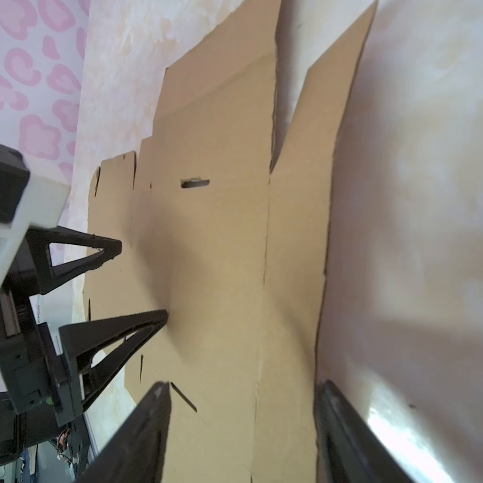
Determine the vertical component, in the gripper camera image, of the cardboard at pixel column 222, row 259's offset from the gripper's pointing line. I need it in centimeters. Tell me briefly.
Estimate: 0.1 cm up.
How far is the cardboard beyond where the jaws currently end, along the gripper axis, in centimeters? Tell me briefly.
Around 8.8 cm forward.
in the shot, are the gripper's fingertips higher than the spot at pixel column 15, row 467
Yes.
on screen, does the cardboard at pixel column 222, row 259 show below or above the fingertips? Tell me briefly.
In the photo, the cardboard at pixel column 222, row 259 is above the fingertips.
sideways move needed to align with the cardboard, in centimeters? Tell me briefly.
Something like 0.9 cm to the left.
